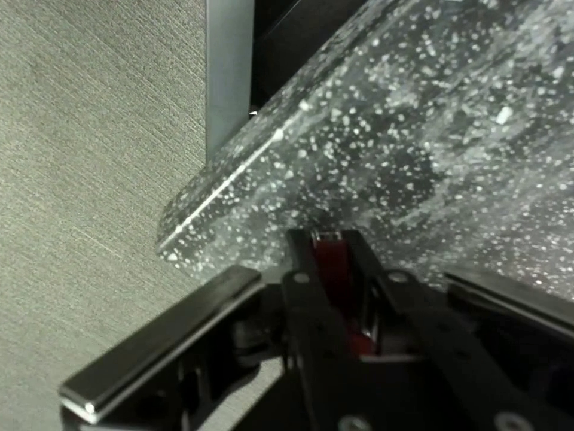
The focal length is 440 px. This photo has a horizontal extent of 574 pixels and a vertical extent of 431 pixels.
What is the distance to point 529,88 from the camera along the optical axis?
16.0 centimetres

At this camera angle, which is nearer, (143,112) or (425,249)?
(425,249)

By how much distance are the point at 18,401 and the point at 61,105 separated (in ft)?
3.414

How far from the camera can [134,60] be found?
36.37 inches

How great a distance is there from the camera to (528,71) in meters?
0.157

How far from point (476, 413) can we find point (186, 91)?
0.980 meters

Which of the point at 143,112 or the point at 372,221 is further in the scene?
the point at 143,112

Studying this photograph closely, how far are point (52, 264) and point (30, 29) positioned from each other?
1.958 feet

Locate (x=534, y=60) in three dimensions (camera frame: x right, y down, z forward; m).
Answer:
(0.083, -0.053, 0.156)

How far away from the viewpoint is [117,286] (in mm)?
1209

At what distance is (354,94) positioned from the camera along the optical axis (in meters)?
0.159

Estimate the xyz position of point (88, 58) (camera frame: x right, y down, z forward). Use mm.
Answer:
(-424, -336, 909)

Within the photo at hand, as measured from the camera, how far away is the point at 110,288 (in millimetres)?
1211

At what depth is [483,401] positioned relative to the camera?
7.8 cm

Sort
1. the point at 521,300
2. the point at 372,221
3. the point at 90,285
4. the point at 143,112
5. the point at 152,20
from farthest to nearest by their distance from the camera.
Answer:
the point at 90,285
the point at 143,112
the point at 152,20
the point at 372,221
the point at 521,300

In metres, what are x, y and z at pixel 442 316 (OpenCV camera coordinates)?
(0.036, 0.024, 0.106)

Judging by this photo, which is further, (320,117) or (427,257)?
(427,257)

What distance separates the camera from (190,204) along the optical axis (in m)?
0.195

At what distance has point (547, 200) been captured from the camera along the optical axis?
0.185 meters

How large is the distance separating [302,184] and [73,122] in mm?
958

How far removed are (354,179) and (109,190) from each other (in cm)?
100.6

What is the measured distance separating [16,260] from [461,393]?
1296mm

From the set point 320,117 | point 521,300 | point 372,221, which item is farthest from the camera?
point 372,221
